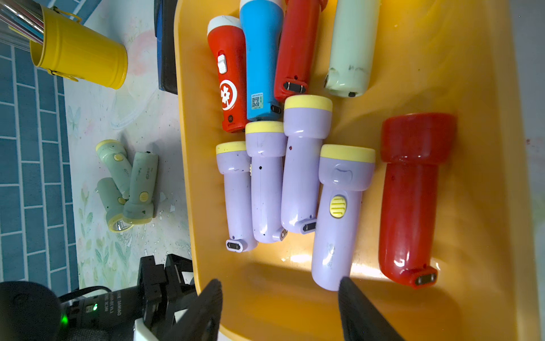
(1) gripper to the shallow orange-yellow plastic tray located at (442, 58) move?? left right up down fwd back
Measure in meters. Round it.
Solution: The move is 0.13 m right, 0.10 m up and 0.11 m forward.
(2) Tell me whether the pale green torch located at (351, 44) is left or right of the end effector.
Solution: From what I can see, right.
(3) from the fingertips, is the blue torch located at (261, 58) under 0.1 m away
Solution: No.
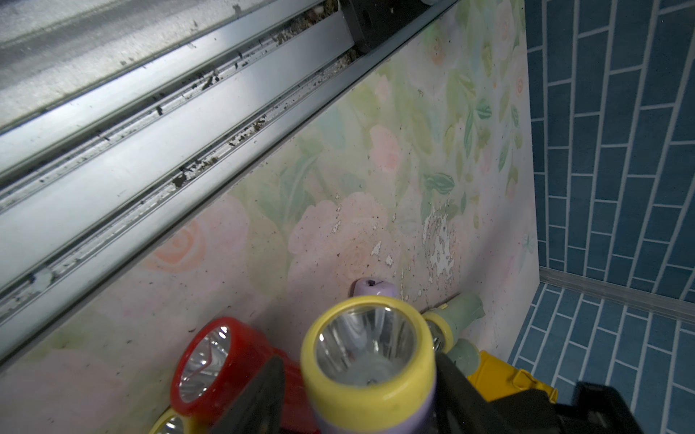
(4) Tell me whether the red-headed flashlight located at (214, 357) is left or right of the end effector.
Solution: From what I can see, left.
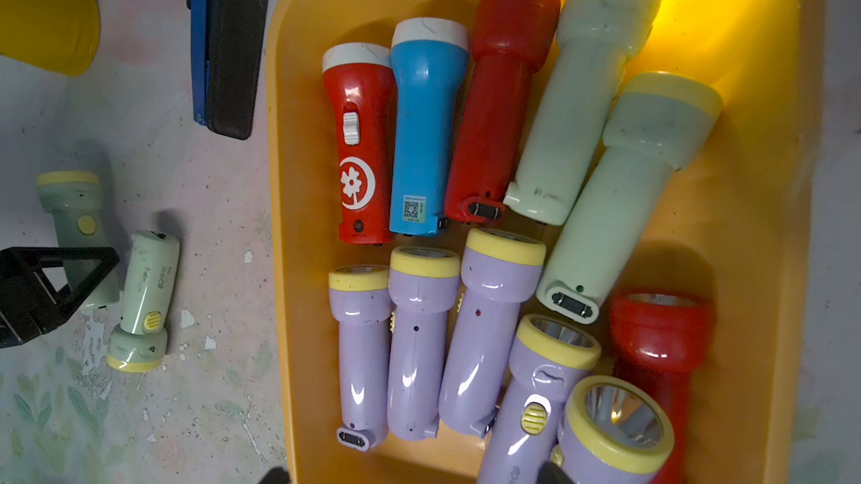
(5) Tell me whether the tray located at (759, 328) is left or right of the end effector.
Solution: From what I can see, right.
